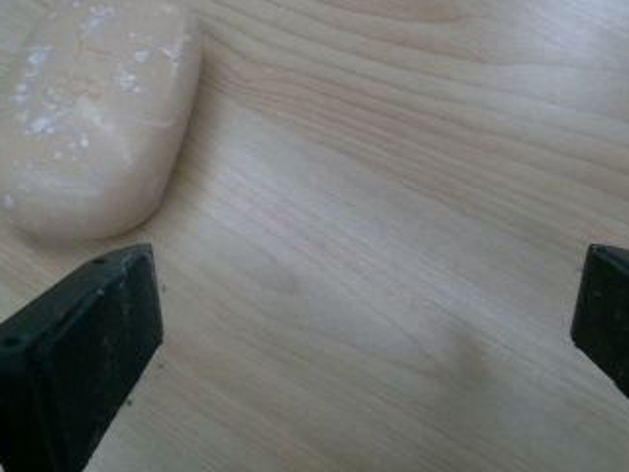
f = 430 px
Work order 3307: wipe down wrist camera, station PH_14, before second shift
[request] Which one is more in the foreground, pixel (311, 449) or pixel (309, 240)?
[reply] pixel (311, 449)
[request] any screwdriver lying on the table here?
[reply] No, there's no screwdriver in view.
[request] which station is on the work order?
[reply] The work order lists station PH_14.
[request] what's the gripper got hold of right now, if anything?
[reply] Nothing, the jaws are open with only bare tabletop between them.
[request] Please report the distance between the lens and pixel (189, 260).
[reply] approximately 13.3 centimetres
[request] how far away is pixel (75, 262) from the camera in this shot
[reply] approximately 13.4 centimetres
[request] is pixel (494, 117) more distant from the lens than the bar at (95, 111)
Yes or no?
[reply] yes
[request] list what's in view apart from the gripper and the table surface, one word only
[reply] soap
